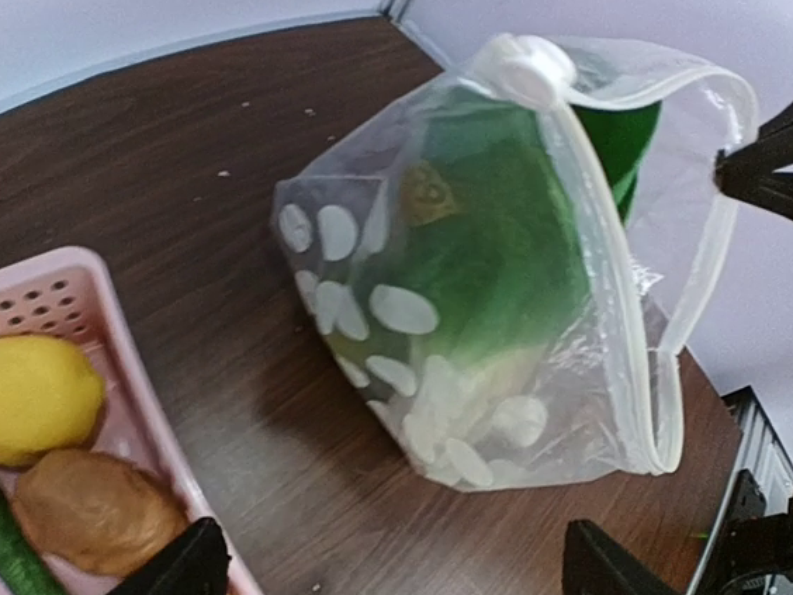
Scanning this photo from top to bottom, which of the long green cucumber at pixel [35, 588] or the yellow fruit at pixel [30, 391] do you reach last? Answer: The long green cucumber
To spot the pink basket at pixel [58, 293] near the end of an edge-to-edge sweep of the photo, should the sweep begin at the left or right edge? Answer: Right
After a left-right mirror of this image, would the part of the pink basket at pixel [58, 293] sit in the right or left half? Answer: Right
